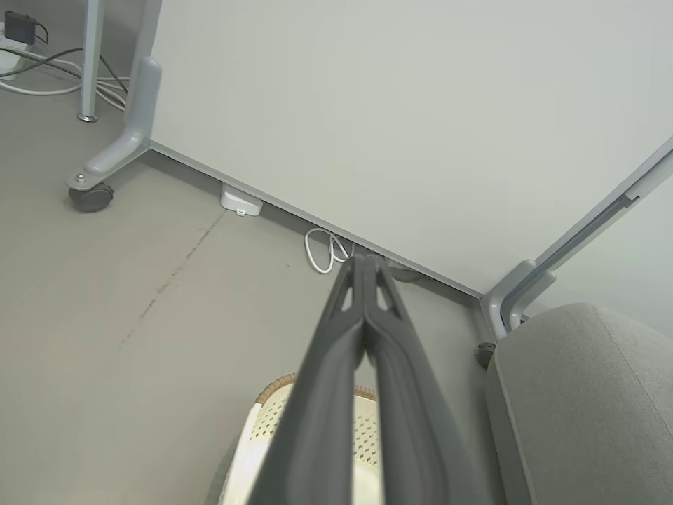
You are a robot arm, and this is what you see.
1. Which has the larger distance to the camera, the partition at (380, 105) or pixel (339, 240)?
pixel (339, 240)
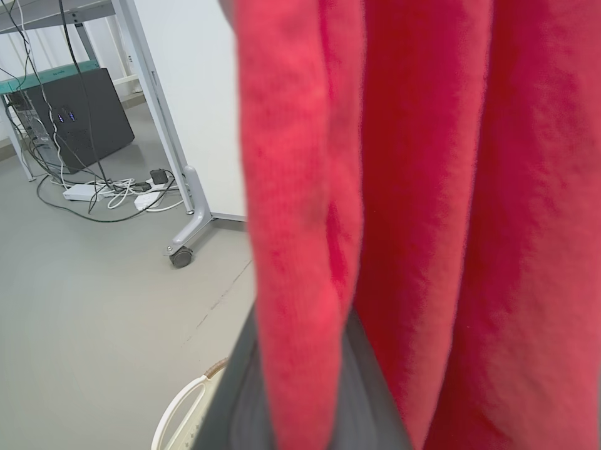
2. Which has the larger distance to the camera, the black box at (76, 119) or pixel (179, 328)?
the black box at (76, 119)
